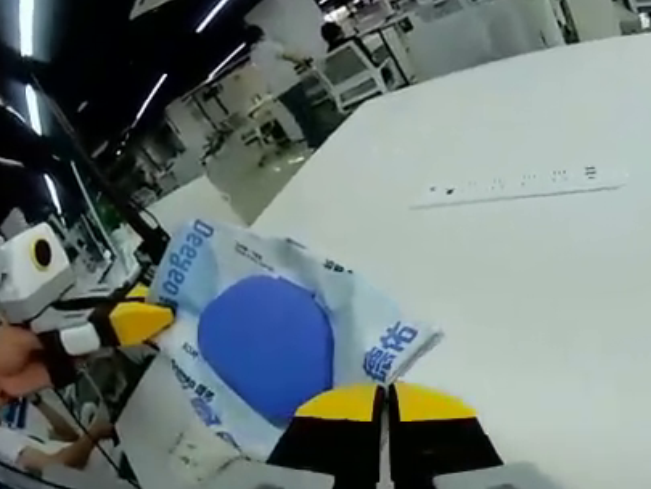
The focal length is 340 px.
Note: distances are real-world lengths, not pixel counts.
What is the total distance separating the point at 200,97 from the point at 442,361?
583.8 cm

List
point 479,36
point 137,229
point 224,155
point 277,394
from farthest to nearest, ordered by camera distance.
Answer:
point 224,155 → point 479,36 → point 137,229 → point 277,394

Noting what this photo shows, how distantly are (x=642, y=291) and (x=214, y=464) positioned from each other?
442 mm

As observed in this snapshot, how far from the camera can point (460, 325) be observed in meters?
0.29

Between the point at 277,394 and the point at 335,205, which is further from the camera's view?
the point at 335,205

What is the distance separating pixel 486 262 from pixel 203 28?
19.052 ft

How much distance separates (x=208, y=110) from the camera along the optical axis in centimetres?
514.3

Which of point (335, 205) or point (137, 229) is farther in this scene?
point (137, 229)

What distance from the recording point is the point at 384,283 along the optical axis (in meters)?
0.40

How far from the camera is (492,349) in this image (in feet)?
0.84

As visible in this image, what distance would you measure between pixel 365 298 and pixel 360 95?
9.416 ft

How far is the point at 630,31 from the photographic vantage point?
4.848 feet

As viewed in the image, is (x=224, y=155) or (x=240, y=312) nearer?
(x=240, y=312)

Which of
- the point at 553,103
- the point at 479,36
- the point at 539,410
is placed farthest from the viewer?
the point at 479,36

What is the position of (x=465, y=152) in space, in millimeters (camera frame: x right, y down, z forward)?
(226, -152, 507)

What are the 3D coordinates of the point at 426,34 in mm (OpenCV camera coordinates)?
(303, -674, 903)

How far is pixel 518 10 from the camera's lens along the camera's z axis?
698 mm

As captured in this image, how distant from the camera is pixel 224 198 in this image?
2.16 metres

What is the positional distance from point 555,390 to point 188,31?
18.693 ft

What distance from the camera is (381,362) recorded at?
0.13 m

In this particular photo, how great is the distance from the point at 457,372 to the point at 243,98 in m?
5.39

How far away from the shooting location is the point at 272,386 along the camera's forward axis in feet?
0.57

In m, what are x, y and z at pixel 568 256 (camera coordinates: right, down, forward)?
(0.229, 0.014, 0.264)
